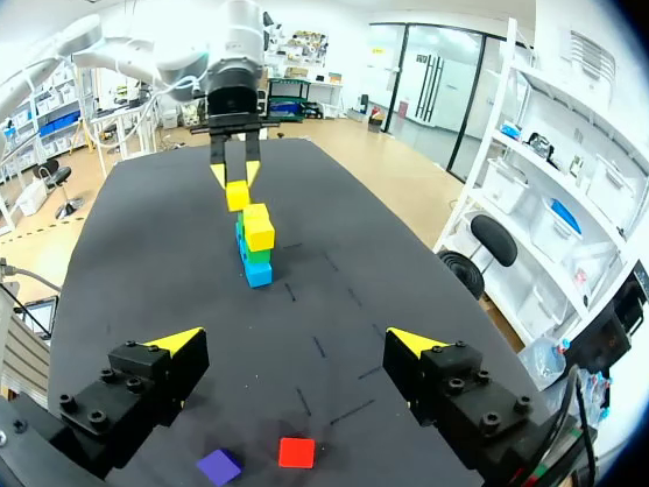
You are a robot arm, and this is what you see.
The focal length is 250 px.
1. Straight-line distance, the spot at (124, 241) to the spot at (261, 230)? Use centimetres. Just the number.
28.7
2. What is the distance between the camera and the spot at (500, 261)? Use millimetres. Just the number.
959
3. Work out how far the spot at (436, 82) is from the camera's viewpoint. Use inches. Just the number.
120.2
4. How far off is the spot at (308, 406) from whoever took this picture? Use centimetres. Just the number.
22.1
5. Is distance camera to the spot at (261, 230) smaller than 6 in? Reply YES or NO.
NO
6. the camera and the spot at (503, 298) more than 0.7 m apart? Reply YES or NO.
YES
